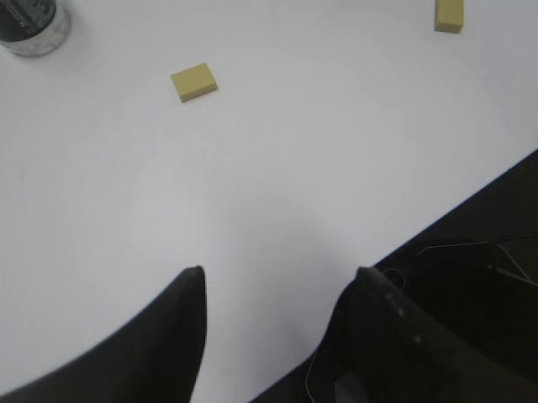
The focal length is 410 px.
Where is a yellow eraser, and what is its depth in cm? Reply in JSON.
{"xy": [195, 81], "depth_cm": 33.6}
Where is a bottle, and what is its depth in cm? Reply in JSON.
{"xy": [34, 25], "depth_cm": 32.2}
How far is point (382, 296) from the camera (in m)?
0.10
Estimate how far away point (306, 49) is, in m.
0.35
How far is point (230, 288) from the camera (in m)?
0.30
